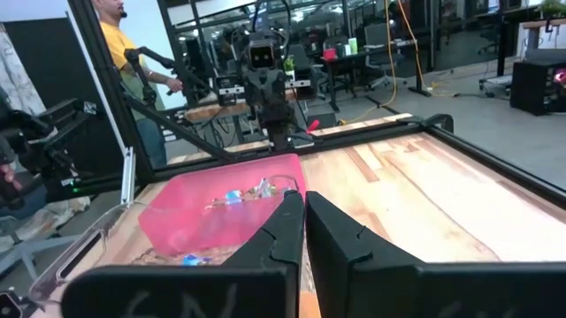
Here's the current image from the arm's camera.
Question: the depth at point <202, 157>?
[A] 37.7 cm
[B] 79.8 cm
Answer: B

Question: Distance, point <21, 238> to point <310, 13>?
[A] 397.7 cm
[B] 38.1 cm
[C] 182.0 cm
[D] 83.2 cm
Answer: A

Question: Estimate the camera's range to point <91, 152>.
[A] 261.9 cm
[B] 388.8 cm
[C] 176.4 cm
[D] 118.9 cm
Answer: A

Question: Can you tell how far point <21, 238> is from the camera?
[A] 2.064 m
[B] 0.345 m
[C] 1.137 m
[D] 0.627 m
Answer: A

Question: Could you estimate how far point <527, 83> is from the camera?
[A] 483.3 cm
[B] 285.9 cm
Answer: B

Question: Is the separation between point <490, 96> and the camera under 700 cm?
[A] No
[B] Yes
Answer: B

